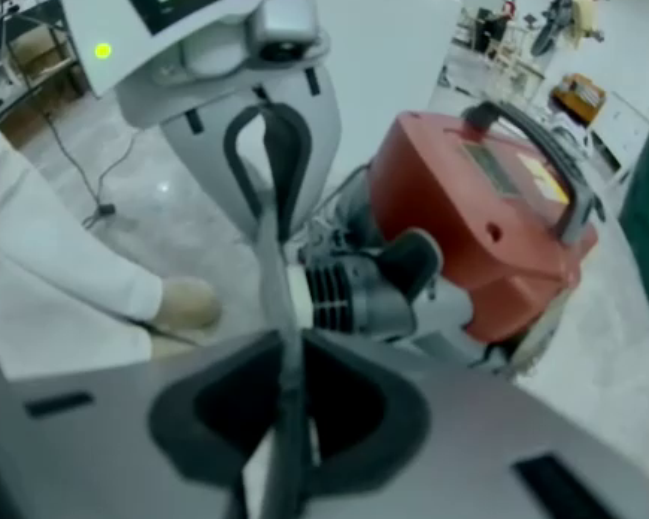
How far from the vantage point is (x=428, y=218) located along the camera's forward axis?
0.433 ft

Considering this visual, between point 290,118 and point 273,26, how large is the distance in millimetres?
51

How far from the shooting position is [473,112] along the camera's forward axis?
0.17 meters

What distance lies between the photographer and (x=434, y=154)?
13.4cm

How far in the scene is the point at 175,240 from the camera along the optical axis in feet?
1.81

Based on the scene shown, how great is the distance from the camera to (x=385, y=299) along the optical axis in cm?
14.5

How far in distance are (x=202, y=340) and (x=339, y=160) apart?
66.6cm

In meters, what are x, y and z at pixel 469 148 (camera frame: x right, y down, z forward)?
(0.119, -0.083, 0.152)

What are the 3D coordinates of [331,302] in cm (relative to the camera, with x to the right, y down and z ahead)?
(0.5, 2.5, 13.2)

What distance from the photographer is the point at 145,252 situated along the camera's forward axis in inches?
20.57

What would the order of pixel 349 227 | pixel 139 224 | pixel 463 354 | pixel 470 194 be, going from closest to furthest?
pixel 470 194 → pixel 463 354 → pixel 349 227 → pixel 139 224

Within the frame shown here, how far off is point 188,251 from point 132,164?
1.758 ft

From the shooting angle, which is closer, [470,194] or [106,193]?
[470,194]

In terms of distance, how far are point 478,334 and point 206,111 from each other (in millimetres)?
226

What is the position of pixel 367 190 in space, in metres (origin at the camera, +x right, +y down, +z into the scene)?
(0.039, -0.061, 0.192)

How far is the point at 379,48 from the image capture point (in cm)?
38.3

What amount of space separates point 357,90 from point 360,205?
0.49 metres

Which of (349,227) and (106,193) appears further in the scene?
(106,193)

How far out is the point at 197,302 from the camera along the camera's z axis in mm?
440

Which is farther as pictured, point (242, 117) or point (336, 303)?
point (336, 303)

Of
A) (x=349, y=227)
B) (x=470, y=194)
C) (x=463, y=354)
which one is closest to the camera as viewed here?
(x=470, y=194)

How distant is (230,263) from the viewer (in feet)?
1.81

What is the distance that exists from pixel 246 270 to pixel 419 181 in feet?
1.64
